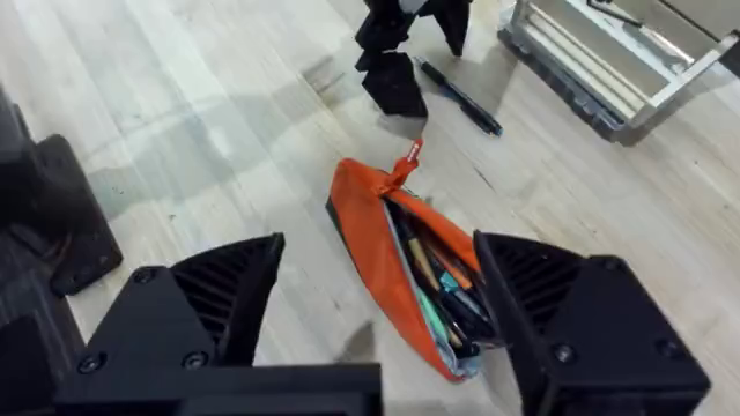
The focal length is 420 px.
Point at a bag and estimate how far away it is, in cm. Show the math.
Pixel: (371, 206)
Edges: (371, 167), (475, 375)
Size in pixels = √((475 - 371)² + (375 - 167)²) = 233 px
Actual size ≈ 20.3 cm
Distance from the camera = focal length × actual size / size in pixels = 420 × 20.3 / 233 = 36.6 cm
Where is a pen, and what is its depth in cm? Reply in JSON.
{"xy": [481, 117], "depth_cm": 48.7}
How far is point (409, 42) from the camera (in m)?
0.544
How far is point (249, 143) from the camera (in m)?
0.510
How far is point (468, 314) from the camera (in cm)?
39.7
